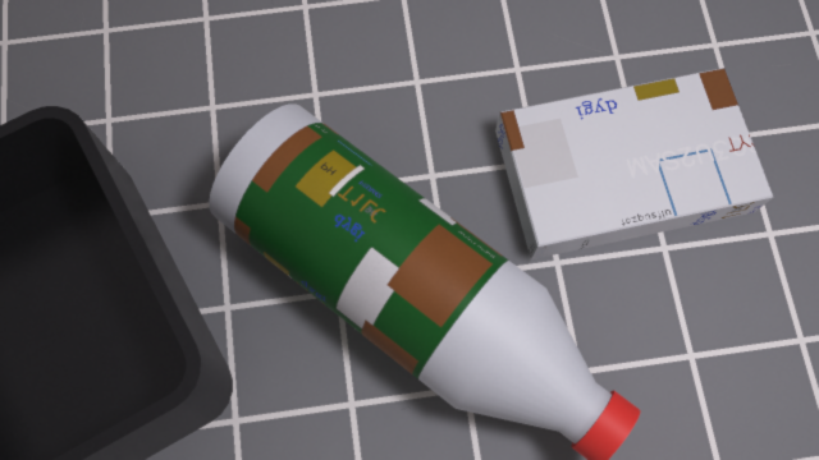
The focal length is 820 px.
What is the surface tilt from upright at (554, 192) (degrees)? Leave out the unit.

90

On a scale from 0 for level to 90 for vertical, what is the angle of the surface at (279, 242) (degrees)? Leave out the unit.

54

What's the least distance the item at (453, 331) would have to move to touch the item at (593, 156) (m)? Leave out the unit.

0.02

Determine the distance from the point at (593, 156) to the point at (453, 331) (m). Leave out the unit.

0.12

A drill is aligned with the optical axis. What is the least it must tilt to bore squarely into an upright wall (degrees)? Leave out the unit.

72

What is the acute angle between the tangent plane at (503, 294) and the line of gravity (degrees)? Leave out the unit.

68

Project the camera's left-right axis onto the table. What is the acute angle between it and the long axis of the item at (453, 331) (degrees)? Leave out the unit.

38

